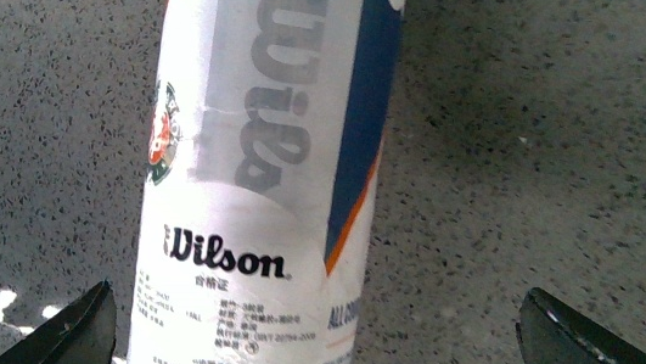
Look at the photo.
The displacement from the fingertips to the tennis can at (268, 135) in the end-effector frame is 0.8 cm left, 2.1 cm up and 3.6 cm forward.
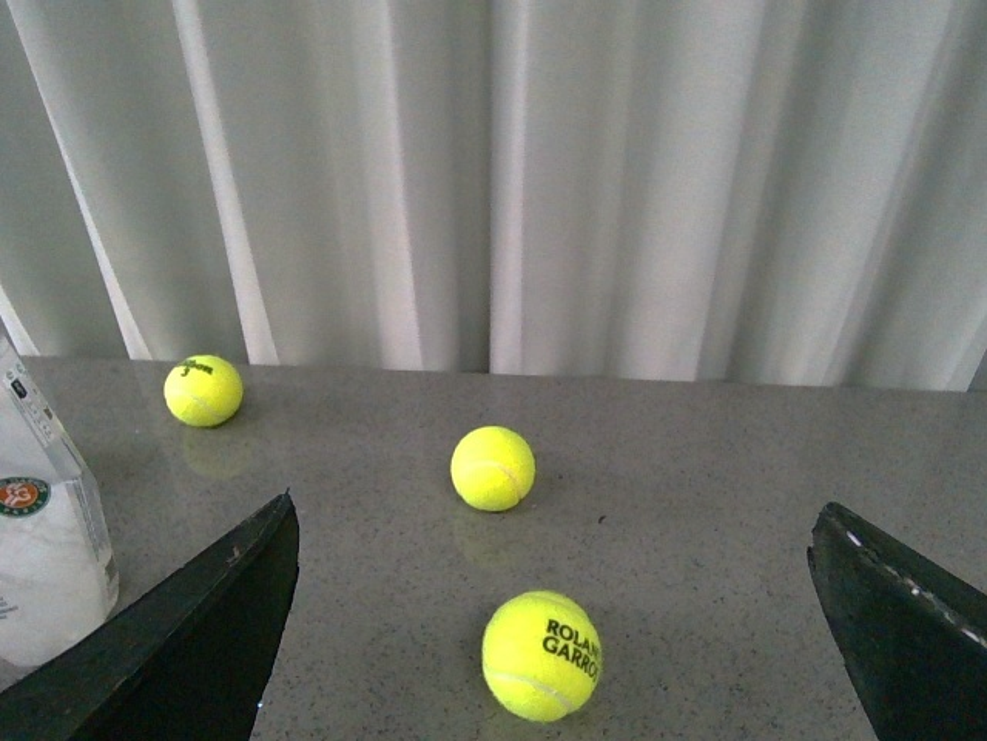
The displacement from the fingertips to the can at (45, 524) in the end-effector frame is 25.7 cm left, 16.9 cm down and 17.4 cm forward.
